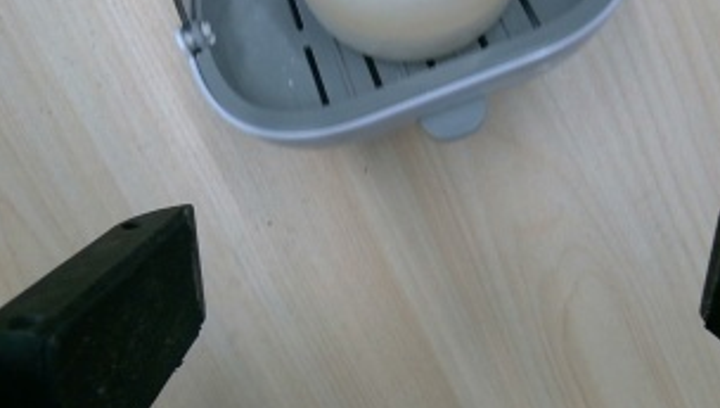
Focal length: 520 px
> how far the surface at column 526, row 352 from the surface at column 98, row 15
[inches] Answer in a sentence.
A string stretched from the surface at column 526, row 352 to the surface at column 98, row 15 would measure 8.3 in.
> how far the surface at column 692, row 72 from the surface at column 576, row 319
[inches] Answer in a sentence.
A string stretched from the surface at column 692, row 72 to the surface at column 576, row 319 would measure 4.3 in.
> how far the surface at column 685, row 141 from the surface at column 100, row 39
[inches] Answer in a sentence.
A string stretched from the surface at column 685, row 141 to the surface at column 100, row 39 would measure 9.0 in.
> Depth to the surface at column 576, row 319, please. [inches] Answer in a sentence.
The depth of the surface at column 576, row 319 is 8.1 in.
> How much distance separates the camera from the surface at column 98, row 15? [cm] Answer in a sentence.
Seen from the camera, the surface at column 98, row 15 lies at a depth of 19.5 cm.
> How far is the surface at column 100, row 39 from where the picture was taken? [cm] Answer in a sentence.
Measured from the camera, the surface at column 100, row 39 is 19.7 cm away.
